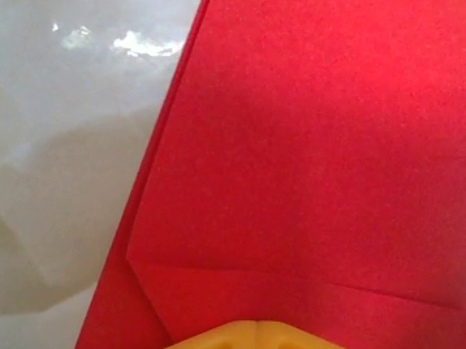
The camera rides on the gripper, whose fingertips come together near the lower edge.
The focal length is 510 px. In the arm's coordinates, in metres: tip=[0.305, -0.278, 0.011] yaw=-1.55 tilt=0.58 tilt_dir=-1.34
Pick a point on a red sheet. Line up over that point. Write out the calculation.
Red sheet: pixel (410, 11)
Spot straight below the gripper: (255, 346)
Gap right in the image ≈ 0.031 m
Gap up in the image ≈ 0.058 m
Image right, in the arm's axes = (cos(yaw), sin(yaw)) = (cos(-1.55), sin(-1.55)) = (0.021, -1.000)
Image up, in the arm's axes = (-sin(yaw), cos(yaw)) = (1.000, 0.021)
Move = gap right × image right + gap up × image up = 0.031 × (0.021, -1.000) + 0.058 × (1.000, 0.021) = (0.059, -0.030) m
Goal = tip + move = (0.305, -0.278) + (0.059, -0.030) = (0.364, -0.308) m
Distance to move = √(0.059² + (-0.030)²) = 0.066 m
Lined up to begin with (within 0.02 m)? 0.066 ≥ 0.02, so no
